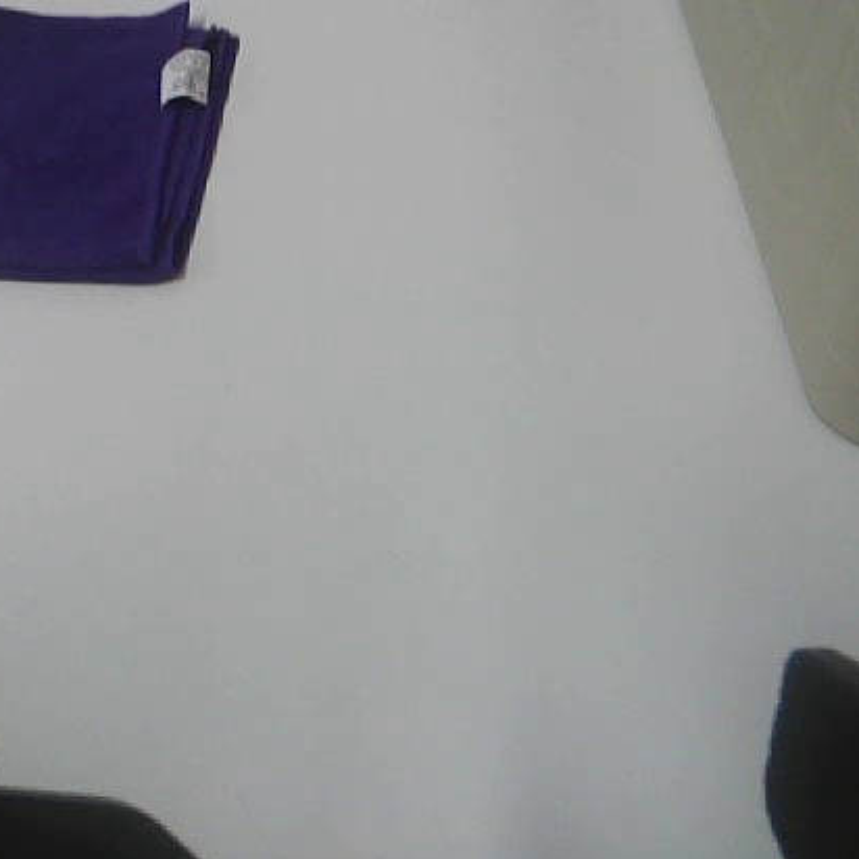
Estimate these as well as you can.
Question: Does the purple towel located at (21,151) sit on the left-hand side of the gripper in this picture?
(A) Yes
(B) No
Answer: (A) Yes

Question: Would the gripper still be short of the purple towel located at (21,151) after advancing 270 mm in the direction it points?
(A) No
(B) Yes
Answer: (B) Yes

